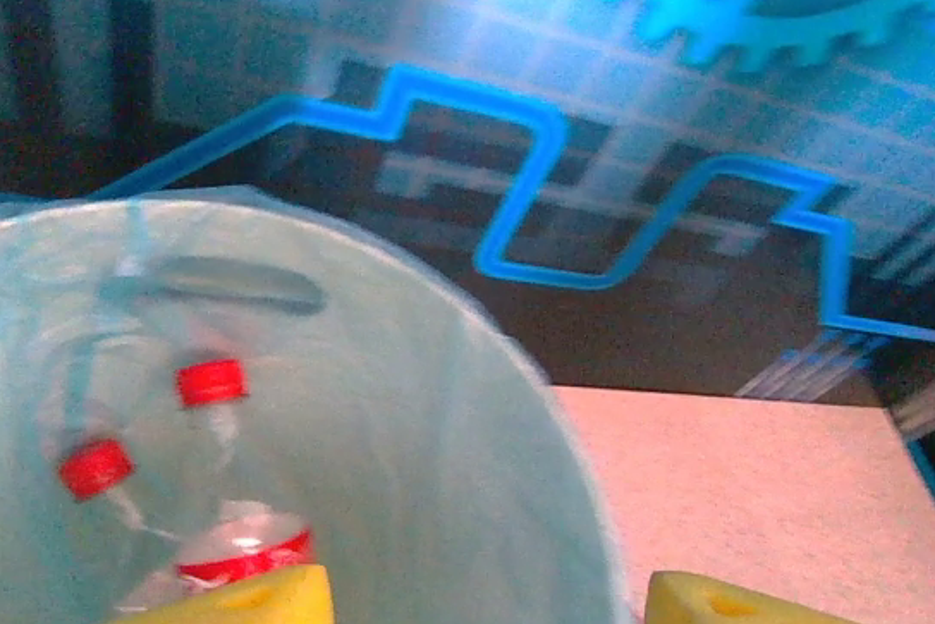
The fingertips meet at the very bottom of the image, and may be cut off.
forward distance from the fingertips along the tool axis to the red cap at column 97, row 466 = 18.9 centimetres.
lateral correction for the red cap at column 97, row 466 = 18.7 centimetres left.
